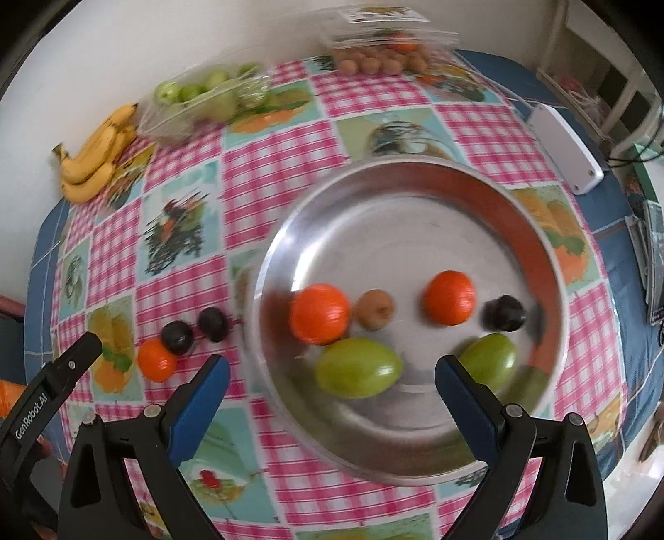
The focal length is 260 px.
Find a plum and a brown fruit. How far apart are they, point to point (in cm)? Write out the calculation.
Plum: pixel (504, 312), depth ~ 15.3 cm
Brown fruit: pixel (374, 310), depth ~ 16.1 cm
Gap in the image plane ~ 9.8 cm
Depth gap = 16.1 - 15.3 = 0.8 cm
Distance = sqrt(gap in the image plane**2 + depth gap**2) = sqrt(9.8**2 + 0.8**2) = 9.8 cm
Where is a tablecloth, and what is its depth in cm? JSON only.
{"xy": [274, 166], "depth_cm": 22.8}
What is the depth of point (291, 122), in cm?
24.0
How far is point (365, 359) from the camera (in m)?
0.144
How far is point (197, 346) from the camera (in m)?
0.195
